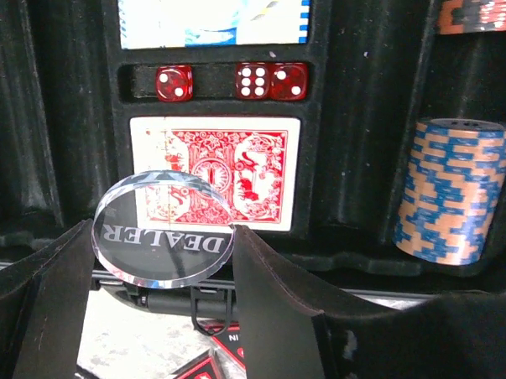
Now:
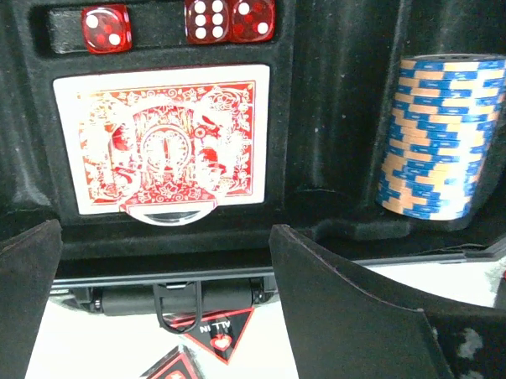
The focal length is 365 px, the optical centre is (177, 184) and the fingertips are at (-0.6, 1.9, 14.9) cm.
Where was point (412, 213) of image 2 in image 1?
[421, 255]
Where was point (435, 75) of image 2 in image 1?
[442, 138]
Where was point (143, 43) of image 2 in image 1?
[201, 93]
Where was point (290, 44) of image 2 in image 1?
[319, 104]
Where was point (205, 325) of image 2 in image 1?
[233, 334]
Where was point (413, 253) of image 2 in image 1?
[421, 291]
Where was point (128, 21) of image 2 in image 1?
[191, 78]
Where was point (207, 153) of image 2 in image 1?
[244, 182]
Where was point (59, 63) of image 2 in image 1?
[136, 106]
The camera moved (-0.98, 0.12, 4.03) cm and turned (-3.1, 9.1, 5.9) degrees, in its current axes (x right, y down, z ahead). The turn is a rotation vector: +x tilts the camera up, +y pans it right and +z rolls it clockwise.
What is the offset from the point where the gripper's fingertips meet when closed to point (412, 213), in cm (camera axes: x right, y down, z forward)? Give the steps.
Same point in image 1: (421, 255)
Lens distortion: small
Without the rotation = (421, 255) rotated by (3.1, -9.1, -5.9) degrees = (348, 209)
Parallax in x = 348 - 412 = -64 px
Pixels from centre = 348 - 177 = 171 px
Depth = (focal length × move right - pixels from centre × move ahead) / parallax = (365 × (-0.98) - 171 × 4.03) / (-64) = (-357.7 - 689.13) / (-64) = -1046.83 / (-64) = 16.4 cm
Right of the camera = (x - centre x) × depth / focal length = (412 - 177) × 16.4 / 365 = 10.6 cm
Down from the camera = (y - centre y) × depth / focal length = (213 - 184) × 16.4 / 365 = 1.3 cm
Offset = (right, down, depth) - fingertips = (10.6, 1.3, 16.4) - (-0.6, 1.9, 14.9) = (11.2, -0.6, 1.5) cm
Is that point where the fingertips would close? no
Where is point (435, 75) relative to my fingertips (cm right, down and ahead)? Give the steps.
Same point in image 1: (442, 138)
Lens distortion: small
Without the rotation = (442, 138) rotated by (3.1, -9.1, -5.9) degrees = (358, 101)
Parallax in x = 358 - 435 = -77 px
Pixels from centre = 358 - 177 = 181 px
Depth = (focal length × move right - pixels from centre × move ahead) / parallax = (365 × (-0.98) - 181 × 4.03) / (-77) = (-357.7 - 729.43) / (-77) = -1087.13 / (-77) = 14.1 cm
Right of the camera ≈ 10.1 cm
Down from the camera ≈ -4.3 cm
Offset = (right, down, depth) - fingertips = (10.1, -4.3, 14.1) - (-0.6, 1.9, 14.9) = (10.7, -6.2, -0.8) cm
Is that point where the fingertips would close? no
